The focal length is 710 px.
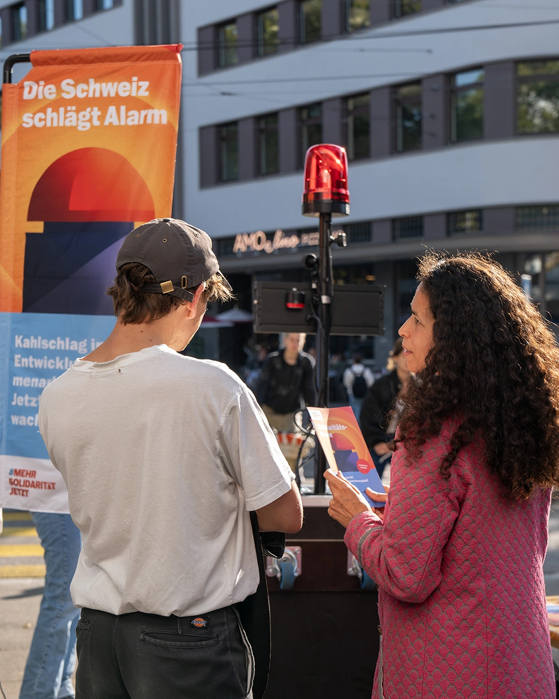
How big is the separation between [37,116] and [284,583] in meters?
2.17

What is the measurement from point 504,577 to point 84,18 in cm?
2630

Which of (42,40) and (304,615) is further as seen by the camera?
(42,40)

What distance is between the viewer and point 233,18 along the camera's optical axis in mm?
21719

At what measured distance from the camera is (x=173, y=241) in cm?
173

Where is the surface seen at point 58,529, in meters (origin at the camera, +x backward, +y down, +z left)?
(-3.07, 0.78, 0.95)

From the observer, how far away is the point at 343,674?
8.75 ft

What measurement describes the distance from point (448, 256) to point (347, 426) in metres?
0.63

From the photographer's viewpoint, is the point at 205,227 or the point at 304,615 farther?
the point at 205,227

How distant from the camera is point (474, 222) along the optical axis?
17812 mm

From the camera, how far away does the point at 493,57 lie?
17.3 meters

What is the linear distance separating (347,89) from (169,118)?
18.1 meters

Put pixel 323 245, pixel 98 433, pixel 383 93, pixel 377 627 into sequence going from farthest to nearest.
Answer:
pixel 383 93 > pixel 323 245 > pixel 377 627 > pixel 98 433

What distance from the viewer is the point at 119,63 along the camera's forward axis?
2.95 metres

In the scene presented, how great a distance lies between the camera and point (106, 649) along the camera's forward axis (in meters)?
1.66

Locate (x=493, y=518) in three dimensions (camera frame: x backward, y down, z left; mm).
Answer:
(-1690, 400, -508)

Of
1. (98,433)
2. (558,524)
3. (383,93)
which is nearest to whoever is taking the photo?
(98,433)

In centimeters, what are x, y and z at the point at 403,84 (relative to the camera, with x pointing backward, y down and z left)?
(-1892, -704, -331)

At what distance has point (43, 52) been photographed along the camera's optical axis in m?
2.97

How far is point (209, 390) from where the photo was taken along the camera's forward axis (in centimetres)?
158

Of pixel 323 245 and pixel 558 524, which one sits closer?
pixel 323 245

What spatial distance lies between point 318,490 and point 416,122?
17140 mm

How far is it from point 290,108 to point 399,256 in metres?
5.78
